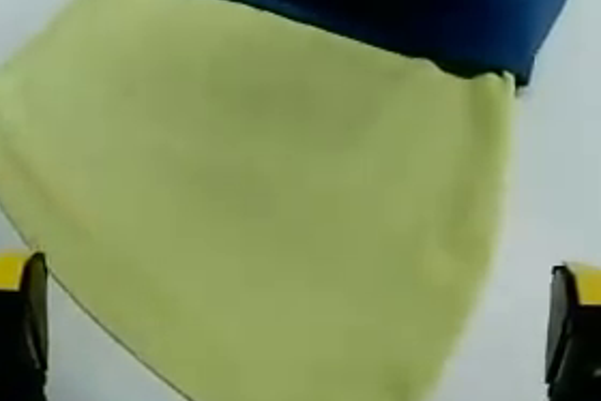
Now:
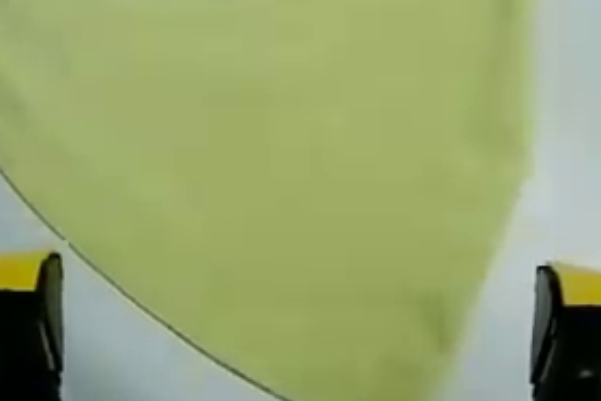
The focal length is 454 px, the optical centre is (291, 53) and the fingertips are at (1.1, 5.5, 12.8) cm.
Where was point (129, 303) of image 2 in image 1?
[133, 360]
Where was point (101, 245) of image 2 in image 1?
[109, 310]
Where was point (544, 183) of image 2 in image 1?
[507, 281]
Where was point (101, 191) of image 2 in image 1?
[112, 265]
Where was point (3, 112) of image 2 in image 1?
[22, 181]
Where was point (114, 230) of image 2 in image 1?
[121, 298]
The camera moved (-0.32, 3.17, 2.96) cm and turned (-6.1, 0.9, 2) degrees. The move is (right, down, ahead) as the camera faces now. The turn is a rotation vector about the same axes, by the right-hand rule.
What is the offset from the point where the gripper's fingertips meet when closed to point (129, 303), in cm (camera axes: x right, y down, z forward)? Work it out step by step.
Match in image 1: (133, 360)
Lens distortion: too large to triangulate
Depth ≈ 14.9 cm
Right of the camera ≈ -6.3 cm
Down from the camera ≈ 9.7 cm
From the fingertips = (right, down, depth) - fingertips = (-6.3, 9.7, 14.9) - (1.1, 5.5, 12.8) = (-7.4, 4.2, 2.1) cm
If I closed now, would that point be between the fingertips? no
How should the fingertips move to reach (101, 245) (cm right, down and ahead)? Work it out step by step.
Match in image 1: (109, 310)
Lens distortion: too large to triangulate
Depth ≈ 16.4 cm
Right of the camera ≈ -7.9 cm
Down from the camera ≈ 7.9 cm
From the fingertips = (right, down, depth) - fingertips = (-7.9, 7.9, 16.4) - (1.1, 5.5, 12.8) = (-9.0, 2.4, 3.6) cm
If I closed now, would that point be between the fingertips? no
